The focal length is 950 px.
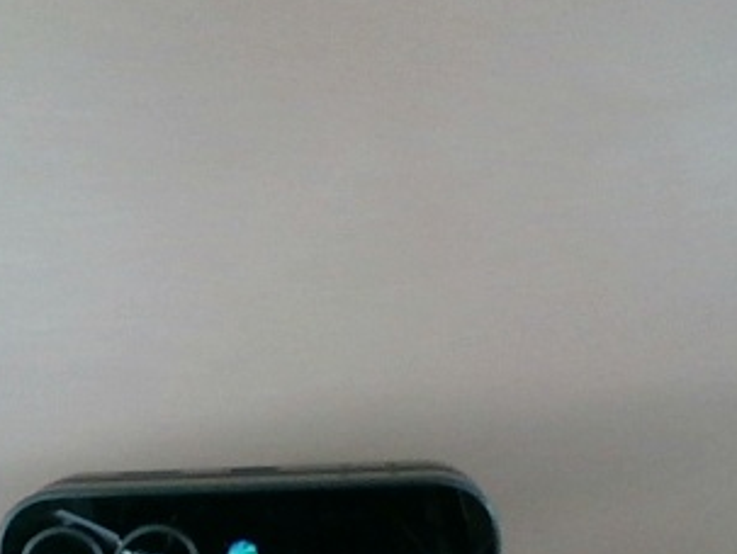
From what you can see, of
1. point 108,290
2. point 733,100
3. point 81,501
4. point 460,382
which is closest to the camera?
point 81,501

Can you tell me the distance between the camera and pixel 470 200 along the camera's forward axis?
0.277 meters

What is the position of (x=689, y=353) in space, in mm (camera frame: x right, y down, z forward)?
(98, 24, 291)

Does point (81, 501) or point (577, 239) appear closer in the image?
point (81, 501)

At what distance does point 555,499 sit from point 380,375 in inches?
2.56

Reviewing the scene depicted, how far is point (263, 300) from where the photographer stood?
10.20 inches

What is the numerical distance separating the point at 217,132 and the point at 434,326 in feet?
0.266

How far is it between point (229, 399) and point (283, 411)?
1.5 centimetres

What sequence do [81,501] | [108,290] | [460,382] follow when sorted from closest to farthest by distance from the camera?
[81,501] → [108,290] → [460,382]

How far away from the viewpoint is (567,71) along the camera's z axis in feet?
0.945

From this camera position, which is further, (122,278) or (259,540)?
(122,278)

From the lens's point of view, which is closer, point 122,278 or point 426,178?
point 122,278

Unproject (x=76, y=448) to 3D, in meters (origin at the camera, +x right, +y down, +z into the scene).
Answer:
(-0.078, 0.046, 0.244)

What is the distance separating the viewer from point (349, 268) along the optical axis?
10.46 inches

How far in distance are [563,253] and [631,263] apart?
0.073 ft

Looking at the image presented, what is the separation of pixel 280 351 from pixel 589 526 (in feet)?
0.350

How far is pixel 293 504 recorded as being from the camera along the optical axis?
0.435 ft

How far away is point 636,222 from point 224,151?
0.124 meters

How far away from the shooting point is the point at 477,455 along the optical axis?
27.1 cm

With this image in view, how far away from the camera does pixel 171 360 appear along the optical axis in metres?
0.252

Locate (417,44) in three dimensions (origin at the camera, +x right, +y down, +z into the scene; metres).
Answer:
(0.013, -0.066, 0.277)

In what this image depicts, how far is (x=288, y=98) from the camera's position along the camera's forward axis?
26.6 centimetres

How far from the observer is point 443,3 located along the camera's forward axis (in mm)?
280
